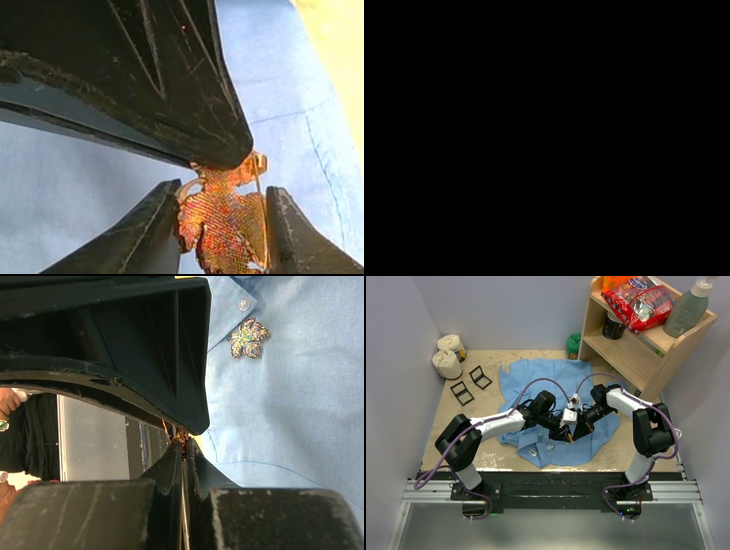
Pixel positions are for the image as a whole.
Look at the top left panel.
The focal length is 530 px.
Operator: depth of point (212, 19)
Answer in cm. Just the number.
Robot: 13.4
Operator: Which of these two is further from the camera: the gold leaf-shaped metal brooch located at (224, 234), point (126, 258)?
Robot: gold leaf-shaped metal brooch located at (224, 234)
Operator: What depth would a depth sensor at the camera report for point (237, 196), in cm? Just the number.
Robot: 14.3
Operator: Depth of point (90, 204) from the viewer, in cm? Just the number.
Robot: 24.2
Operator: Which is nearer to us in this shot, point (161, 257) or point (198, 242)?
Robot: point (161, 257)
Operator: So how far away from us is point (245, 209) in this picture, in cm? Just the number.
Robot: 14.1
